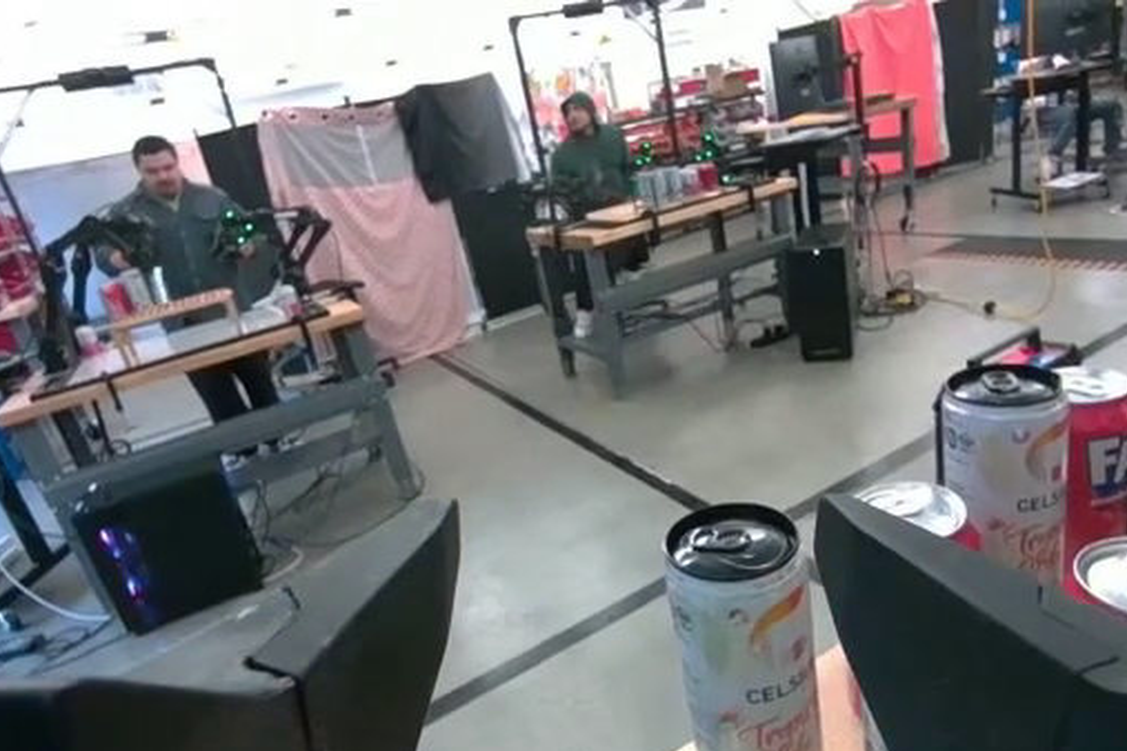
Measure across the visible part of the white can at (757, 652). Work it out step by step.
True size ≈ 5.4 cm
Edge pixels: (680, 658), (815, 648)
Size in pixels = √((815 − 680)² + (658 − 648)²) = 135 px
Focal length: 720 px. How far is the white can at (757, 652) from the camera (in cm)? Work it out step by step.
Distance = focal length × true size / size in pixels = 720 × 5.4 / 135 = 28.8 cm
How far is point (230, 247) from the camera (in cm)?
291.4
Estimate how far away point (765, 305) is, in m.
4.353
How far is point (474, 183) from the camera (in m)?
5.087
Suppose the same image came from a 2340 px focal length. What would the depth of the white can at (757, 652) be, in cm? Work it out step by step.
Distance = focal length × true size / size in pixels = 2340 × 5.4 / 135 = 93.6 cm
